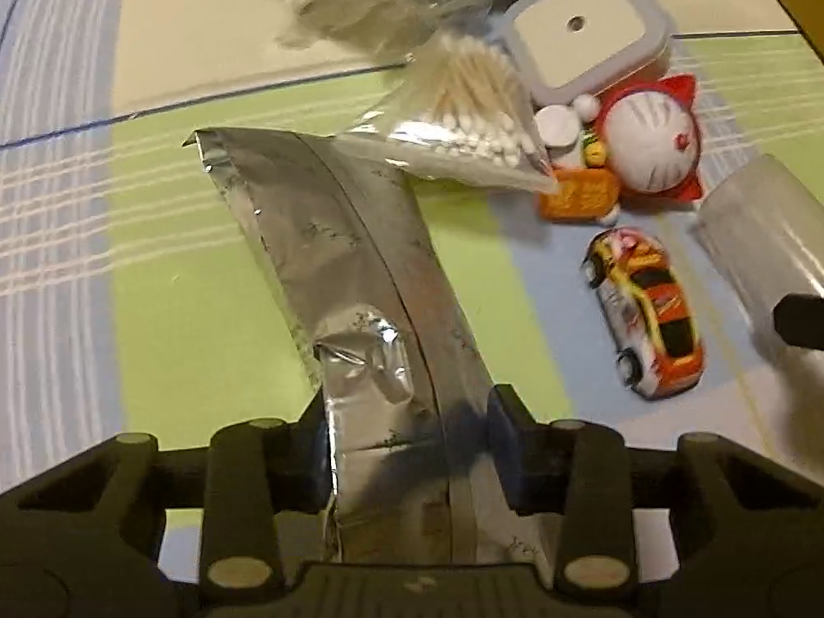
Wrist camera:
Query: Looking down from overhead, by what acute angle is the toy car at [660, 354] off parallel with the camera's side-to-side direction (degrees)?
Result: 76
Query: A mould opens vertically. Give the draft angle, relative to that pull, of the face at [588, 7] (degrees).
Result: 49
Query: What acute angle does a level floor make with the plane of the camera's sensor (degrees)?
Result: 22
